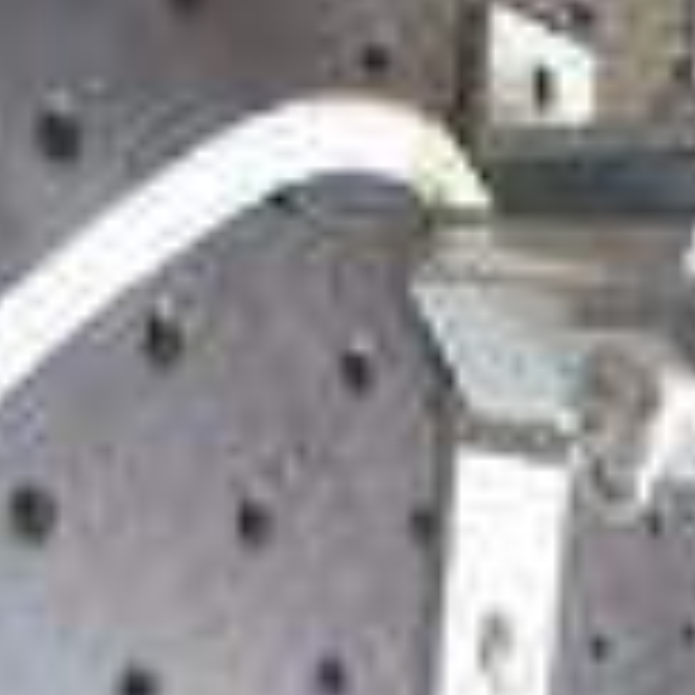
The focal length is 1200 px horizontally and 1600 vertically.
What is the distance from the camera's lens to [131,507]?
148 millimetres

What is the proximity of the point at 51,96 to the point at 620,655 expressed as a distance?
0.141 m

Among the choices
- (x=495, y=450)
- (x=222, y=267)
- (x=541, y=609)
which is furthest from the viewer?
(x=541, y=609)

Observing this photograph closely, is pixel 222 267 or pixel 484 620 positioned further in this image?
pixel 484 620

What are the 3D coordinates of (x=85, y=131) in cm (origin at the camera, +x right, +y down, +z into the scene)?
(-3.2, -2.0, 14.2)

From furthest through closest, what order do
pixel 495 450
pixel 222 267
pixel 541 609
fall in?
pixel 541 609 → pixel 495 450 → pixel 222 267

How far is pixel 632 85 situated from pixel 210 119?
0.329 feet

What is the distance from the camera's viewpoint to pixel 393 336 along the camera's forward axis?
0.588 feet

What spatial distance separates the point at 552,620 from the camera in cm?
20.9

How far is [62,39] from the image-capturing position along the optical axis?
139mm

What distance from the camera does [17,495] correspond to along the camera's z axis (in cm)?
14.2

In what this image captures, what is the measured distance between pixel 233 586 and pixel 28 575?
0.103ft

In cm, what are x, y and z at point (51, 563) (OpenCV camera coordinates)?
(-3.5, 2.0, 14.0)

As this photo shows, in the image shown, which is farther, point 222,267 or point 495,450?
point 495,450

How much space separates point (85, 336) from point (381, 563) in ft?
0.190

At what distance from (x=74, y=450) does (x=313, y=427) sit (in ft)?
0.127

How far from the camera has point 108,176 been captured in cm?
14.4

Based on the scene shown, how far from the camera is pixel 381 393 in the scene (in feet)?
0.583

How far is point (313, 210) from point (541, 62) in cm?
5.3

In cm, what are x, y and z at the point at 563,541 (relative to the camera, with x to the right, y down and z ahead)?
(3.9, 2.6, 21.1)

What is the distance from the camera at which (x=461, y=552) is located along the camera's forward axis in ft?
0.612

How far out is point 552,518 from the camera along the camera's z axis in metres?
0.203
